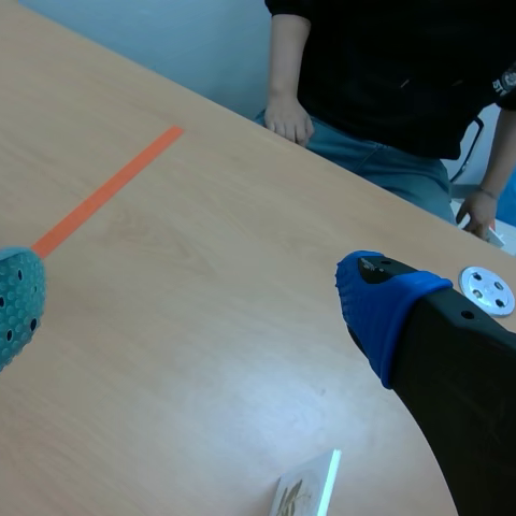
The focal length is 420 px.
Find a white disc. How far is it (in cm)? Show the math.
Location: (487, 288)
Endpoints: (463, 271), (512, 310)
Apparent size = √((512 − 463)² + (310 − 271)²) = 63 px
Actual size ≈ 7.9 cm
Distance = focal length × actual size ÷ apparent size = 420 × 7.9 ÷ 63 = 52.7 cm
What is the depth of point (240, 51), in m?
1.07
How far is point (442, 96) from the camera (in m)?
0.78
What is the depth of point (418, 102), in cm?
79.4
